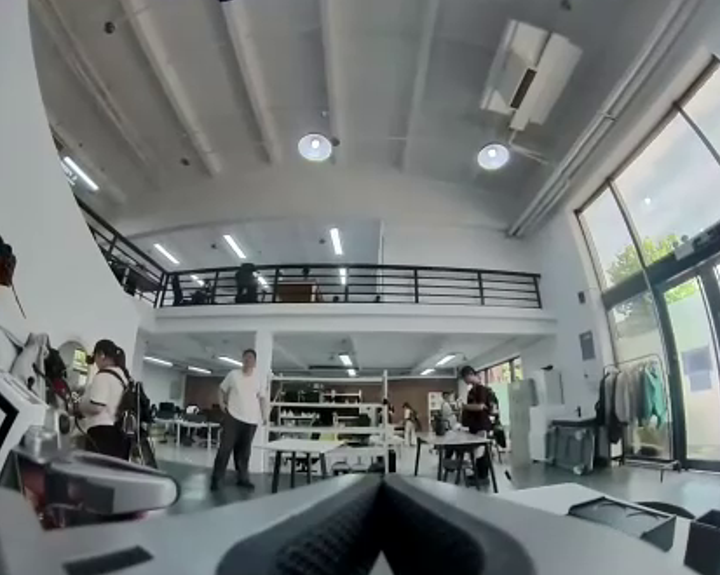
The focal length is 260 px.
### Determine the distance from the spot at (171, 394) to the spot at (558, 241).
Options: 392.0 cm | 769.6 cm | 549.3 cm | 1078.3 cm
1078.3 cm

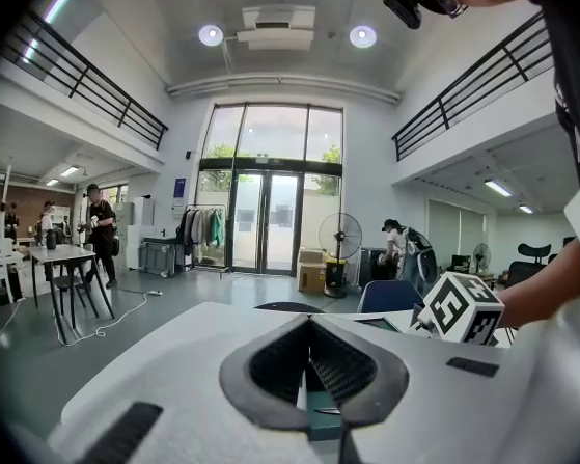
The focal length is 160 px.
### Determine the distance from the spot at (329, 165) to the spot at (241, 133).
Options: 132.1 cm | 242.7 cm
242.7 cm

